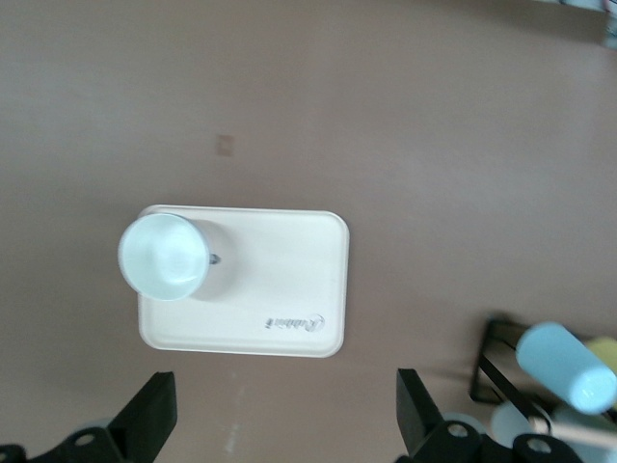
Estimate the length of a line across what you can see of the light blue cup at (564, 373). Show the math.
Actual size ≈ 6.3 cm
Edge pixels: (551, 390), (586, 347)
Size in pixels = √((586 − 551)² + (390 − 347)²) = 55 px
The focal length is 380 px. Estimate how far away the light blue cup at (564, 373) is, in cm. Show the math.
Depth = focal length × actual size ÷ size in pixels = 380 × 6.3 ÷ 55 = 43.5 cm
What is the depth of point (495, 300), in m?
0.557
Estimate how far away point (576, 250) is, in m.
0.546
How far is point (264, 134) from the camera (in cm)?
53.4
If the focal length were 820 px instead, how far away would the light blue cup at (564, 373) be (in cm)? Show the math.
Depth = focal length × actual size ÷ size in pixels = 820 × 6.3 ÷ 55 = 93.9 cm
